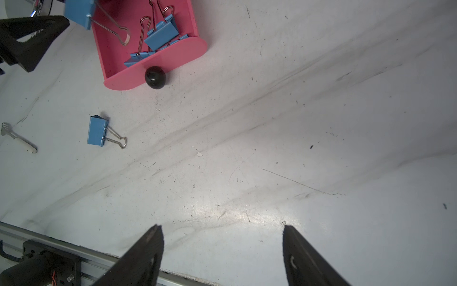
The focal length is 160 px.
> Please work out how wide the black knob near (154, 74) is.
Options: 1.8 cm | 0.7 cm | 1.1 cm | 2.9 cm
2.9 cm
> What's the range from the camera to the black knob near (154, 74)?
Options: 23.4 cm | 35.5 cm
23.4 cm
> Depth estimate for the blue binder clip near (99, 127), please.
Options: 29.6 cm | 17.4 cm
29.6 cm
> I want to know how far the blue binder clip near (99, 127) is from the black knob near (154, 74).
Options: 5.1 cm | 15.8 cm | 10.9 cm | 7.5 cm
15.8 cm
